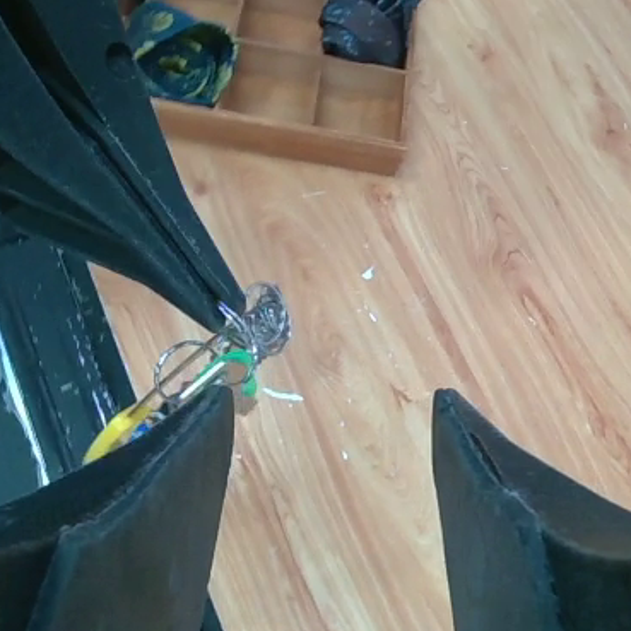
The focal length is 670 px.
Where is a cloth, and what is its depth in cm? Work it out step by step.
Pixel: (183, 55)
Edge pixels: (161, 96), (192, 19)
Span in pixels = √((192 − 161)² + (96 − 19)²) = 83 px
True span ≈ 7.2 cm
Depth = focal length × true span / span in pixels = 670 × 7.2 / 83 = 58.1 cm
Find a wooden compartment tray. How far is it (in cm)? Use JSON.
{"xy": [293, 103], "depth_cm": 65.3}
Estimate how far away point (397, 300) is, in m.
0.606
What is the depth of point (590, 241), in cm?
66.3
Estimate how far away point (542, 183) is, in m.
0.678
